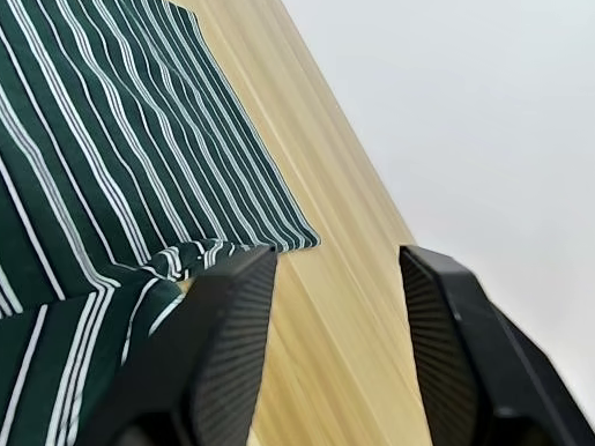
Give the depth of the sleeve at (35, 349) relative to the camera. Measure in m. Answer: 0.131 m.
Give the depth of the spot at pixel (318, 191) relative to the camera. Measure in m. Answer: 0.455 m.
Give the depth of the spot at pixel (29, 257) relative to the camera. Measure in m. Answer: 0.145 m.
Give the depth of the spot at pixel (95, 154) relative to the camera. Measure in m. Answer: 0.201 m.
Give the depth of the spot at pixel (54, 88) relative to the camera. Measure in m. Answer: 0.201 m.
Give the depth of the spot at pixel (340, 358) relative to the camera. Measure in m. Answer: 0.309 m.
